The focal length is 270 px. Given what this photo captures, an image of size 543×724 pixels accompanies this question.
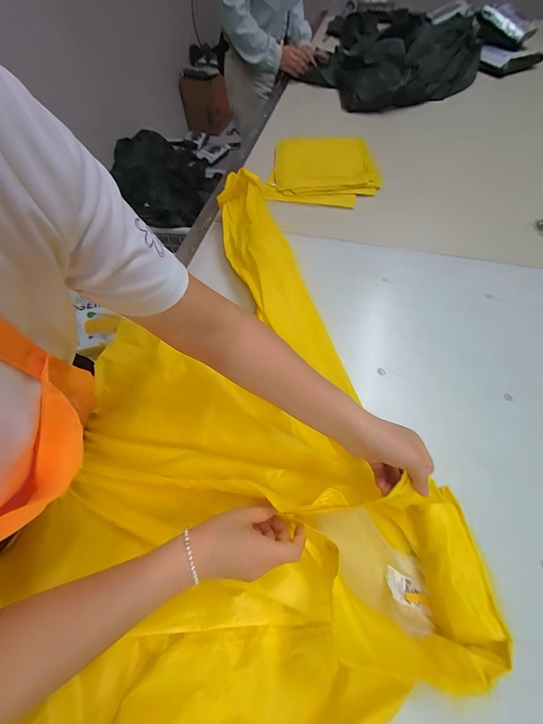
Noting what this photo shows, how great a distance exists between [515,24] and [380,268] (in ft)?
5.047

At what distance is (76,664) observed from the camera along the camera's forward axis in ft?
0.723

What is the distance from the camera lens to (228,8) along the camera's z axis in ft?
3.397

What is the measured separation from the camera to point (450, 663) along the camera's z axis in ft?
0.854

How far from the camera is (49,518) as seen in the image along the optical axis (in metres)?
0.380

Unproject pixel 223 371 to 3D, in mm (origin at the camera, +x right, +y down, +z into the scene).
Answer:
(-58, 12, 329)

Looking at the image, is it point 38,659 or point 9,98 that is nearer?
point 9,98

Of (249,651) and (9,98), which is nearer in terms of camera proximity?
(9,98)

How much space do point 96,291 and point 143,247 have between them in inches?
2.15

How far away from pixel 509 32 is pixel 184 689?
230.0cm

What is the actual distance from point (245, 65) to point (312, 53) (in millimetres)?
296

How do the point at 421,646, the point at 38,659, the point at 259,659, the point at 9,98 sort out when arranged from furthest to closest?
the point at 259,659 > the point at 421,646 > the point at 38,659 > the point at 9,98

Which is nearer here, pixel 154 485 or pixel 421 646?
pixel 421 646

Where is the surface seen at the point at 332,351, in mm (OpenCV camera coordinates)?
(115, -20, 506)

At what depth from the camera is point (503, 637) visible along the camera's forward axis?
0.928ft

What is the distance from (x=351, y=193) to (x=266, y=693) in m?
0.989

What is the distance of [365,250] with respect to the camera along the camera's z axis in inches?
26.12

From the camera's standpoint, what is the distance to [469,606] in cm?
29.7

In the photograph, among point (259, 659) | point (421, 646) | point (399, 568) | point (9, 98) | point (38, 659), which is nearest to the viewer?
point (9, 98)

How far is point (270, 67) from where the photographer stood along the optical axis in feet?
3.875

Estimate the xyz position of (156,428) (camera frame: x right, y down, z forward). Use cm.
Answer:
(-18.5, 10.7, 43.5)

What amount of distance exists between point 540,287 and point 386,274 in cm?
33.0

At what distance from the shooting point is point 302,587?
0.327 m
